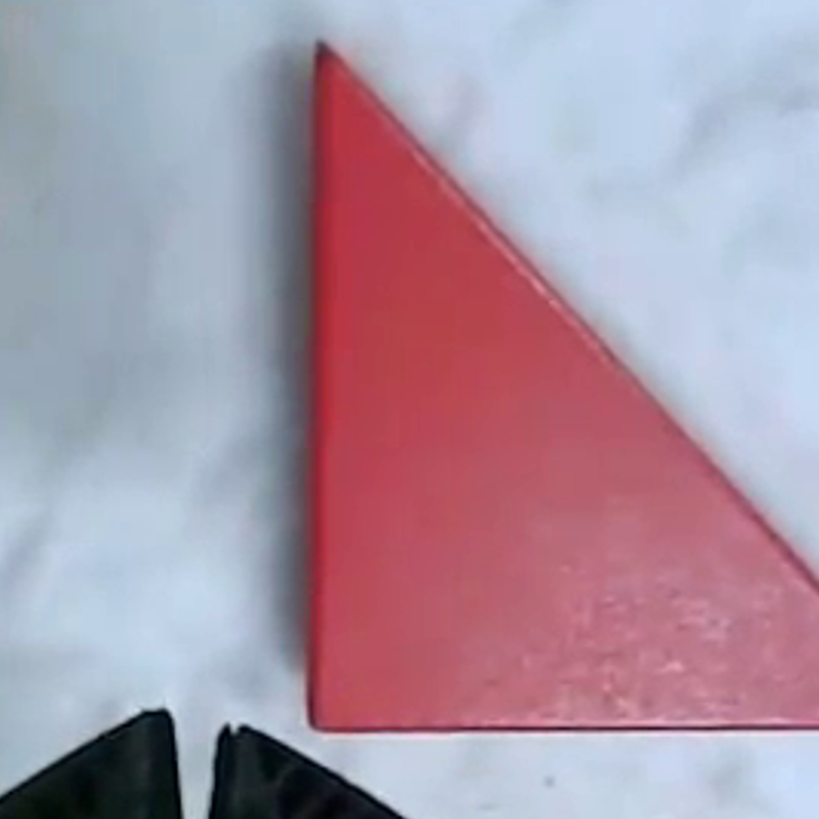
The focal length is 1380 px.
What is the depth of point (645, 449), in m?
0.13
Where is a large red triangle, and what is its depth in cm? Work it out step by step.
Location: (532, 504)
Opposite edges: (307, 681), (637, 378)
Span in the image = √((637 - 307)² + (681 - 378)²) = 448 px
Actual span ≈ 4.4 cm
Depth = focal length · actual span / span in the image = 1380 · 4.4 / 448 = 13.6 cm
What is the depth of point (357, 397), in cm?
13.1
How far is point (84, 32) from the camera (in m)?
0.13
